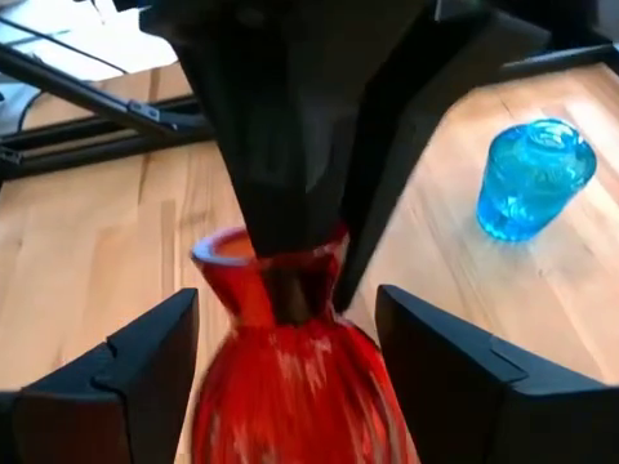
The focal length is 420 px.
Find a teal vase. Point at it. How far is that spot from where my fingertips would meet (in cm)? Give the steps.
Where the fingertips would meet: at (290, 303), depth ≈ 10.9 cm
Teal vase: at (531, 179), depth ≈ 30.6 cm
Forward = object depth - fingertip depth = 30.6 - 10.9 = 19.7 cm
Right of the fingertips ≈ 19.8 cm
Down from the fingertips ≈ -5.8 cm
Straight-line distance = sqrt(forward^2 + right^2 + down^2) = sqrt(19.7^2 + 19.8^2 + (-5.8)^2) = 28.5 cm
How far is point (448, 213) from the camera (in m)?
0.388
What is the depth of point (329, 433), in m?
0.092
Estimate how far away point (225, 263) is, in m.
0.090
